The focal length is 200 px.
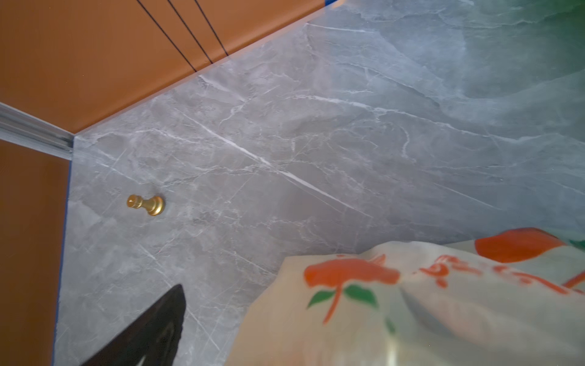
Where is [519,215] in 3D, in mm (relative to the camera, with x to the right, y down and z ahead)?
(241, 35, 211)

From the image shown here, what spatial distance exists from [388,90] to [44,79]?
56.3 cm

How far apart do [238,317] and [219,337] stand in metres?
0.033

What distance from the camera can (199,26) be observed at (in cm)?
35.0

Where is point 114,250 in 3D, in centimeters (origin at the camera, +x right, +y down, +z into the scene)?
(-27.3, 10.6, 32.8)

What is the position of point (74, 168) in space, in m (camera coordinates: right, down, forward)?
(-0.415, -0.019, 0.403)

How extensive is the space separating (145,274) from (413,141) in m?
0.409

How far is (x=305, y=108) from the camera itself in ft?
1.010

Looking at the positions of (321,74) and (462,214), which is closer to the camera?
(462,214)

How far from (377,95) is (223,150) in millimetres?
238

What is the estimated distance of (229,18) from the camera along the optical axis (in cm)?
35.3

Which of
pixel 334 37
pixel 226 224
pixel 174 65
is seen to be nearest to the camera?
pixel 226 224

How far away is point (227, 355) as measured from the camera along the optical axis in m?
0.245

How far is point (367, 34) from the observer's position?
1.033ft

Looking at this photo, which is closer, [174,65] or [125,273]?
[125,273]

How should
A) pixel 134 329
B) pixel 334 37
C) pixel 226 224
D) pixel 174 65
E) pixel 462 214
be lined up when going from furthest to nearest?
pixel 174 65 > pixel 334 37 > pixel 226 224 > pixel 462 214 > pixel 134 329

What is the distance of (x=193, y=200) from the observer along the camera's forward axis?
315mm

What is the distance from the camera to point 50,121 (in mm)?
420

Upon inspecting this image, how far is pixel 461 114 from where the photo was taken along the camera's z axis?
251mm

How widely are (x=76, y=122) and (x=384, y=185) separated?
0.614 meters

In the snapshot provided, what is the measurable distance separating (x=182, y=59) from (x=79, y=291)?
1.332ft

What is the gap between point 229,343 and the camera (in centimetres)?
24.9

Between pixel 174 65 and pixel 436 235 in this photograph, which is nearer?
pixel 436 235
